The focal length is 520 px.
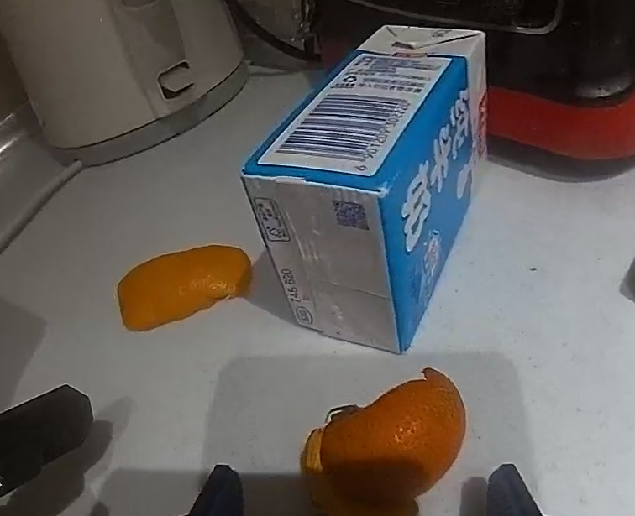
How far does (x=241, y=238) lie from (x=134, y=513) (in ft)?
0.383

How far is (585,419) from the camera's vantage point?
0.414 feet

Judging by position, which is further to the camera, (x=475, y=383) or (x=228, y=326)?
(x=228, y=326)

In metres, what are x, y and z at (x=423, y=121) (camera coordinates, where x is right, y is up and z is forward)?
(0.027, 0.037, 0.134)

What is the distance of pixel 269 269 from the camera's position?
196mm

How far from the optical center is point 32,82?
277 millimetres

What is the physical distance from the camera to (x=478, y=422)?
0.133 meters

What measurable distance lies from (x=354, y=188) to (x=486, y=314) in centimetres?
7.2

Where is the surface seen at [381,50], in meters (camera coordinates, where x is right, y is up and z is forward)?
(0.021, 0.072, 0.169)

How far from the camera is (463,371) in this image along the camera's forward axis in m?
0.147

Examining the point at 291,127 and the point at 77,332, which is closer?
the point at 291,127

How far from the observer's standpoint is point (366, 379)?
0.152 metres

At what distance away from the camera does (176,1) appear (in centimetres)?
25.5

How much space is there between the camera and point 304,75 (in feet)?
1.066

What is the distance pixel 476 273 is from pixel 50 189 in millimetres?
252

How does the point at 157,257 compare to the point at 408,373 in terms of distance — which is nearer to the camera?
the point at 408,373

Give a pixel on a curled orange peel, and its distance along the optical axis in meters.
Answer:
(390, 453), 0.112 meters

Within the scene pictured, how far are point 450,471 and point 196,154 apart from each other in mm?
214
